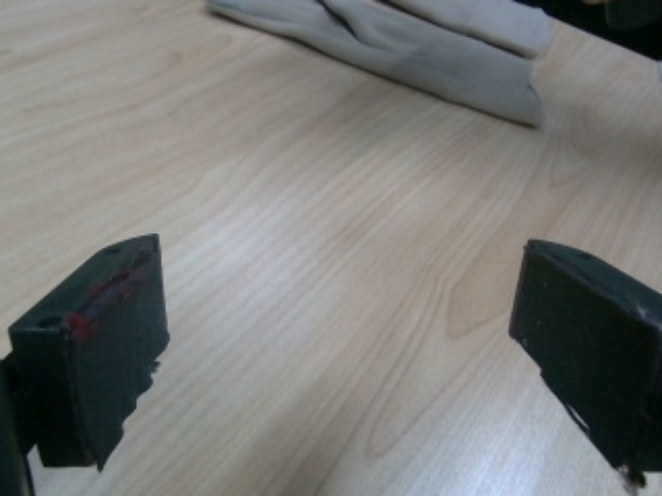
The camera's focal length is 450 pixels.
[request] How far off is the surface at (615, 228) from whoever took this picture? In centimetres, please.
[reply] Somewhere near 24.1 centimetres.
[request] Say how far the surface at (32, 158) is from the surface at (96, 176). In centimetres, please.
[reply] Looks like 3.2 centimetres.
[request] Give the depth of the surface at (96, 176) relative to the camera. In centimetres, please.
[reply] It's roughly 19.4 centimetres from the lens.
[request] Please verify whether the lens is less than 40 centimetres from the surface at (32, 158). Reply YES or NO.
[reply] YES.
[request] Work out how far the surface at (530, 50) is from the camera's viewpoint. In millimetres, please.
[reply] The camera is 348 millimetres from the surface at (530, 50).
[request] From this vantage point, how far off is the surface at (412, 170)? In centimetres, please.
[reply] It's roughly 24.0 centimetres from the lens.
